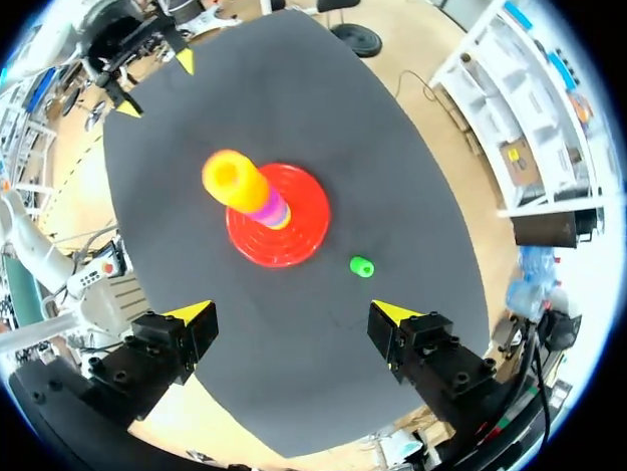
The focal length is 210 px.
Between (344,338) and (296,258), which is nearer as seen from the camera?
(296,258)

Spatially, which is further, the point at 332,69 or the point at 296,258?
the point at 332,69

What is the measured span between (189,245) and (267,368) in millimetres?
280

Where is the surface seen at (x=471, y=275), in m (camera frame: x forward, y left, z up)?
(0.370, -0.352, -0.091)

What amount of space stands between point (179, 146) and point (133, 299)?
504mm

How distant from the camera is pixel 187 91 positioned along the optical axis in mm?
340

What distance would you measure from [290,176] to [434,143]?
1251mm

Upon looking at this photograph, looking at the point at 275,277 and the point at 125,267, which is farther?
the point at 125,267

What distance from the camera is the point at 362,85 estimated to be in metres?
0.358

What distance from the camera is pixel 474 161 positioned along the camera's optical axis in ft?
3.682

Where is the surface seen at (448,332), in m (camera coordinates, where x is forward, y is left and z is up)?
(0.068, -0.056, -0.040)

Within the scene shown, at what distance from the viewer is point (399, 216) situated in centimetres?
36.3

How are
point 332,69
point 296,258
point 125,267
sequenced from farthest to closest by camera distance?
point 125,267
point 332,69
point 296,258

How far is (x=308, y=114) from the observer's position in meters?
0.355

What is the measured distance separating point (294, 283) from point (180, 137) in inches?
14.77

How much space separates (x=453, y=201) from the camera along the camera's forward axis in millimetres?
368

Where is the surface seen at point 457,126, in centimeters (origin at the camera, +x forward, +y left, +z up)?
(111.9, -106.4, 77.5)

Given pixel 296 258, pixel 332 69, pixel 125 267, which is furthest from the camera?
pixel 125 267

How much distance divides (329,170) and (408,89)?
4.403ft

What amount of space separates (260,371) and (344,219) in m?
0.335

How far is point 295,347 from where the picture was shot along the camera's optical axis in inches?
13.90

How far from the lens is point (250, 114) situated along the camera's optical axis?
35.0 centimetres

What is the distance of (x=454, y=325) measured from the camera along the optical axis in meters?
0.370
